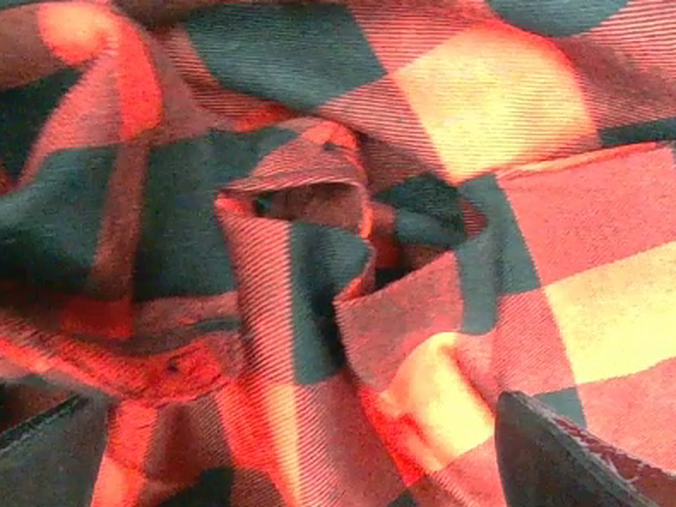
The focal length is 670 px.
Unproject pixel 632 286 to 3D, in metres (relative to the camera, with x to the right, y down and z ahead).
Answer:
(0.077, 0.009, 0.174)

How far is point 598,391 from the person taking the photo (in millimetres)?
195

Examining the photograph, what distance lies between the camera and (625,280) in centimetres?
17.4

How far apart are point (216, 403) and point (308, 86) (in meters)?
0.084

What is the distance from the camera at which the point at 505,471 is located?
0.139m

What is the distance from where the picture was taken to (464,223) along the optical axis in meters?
0.173

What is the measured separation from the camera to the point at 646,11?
138 millimetres

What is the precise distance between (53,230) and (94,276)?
13mm

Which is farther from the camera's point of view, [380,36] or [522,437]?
[380,36]

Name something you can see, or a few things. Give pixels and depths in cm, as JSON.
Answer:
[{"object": "shirt", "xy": [344, 225], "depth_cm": 16.0}]

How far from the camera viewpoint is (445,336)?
17.9 centimetres

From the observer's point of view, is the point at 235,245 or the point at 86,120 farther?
the point at 235,245

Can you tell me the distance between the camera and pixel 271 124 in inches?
6.60

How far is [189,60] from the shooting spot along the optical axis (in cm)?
16.1

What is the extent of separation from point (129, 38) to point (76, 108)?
1.7cm

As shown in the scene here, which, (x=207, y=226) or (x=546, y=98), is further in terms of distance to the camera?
(x=546, y=98)

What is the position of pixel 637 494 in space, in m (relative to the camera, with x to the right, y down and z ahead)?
(0.040, 0.032, 0.087)

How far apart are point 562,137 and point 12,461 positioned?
0.465 feet
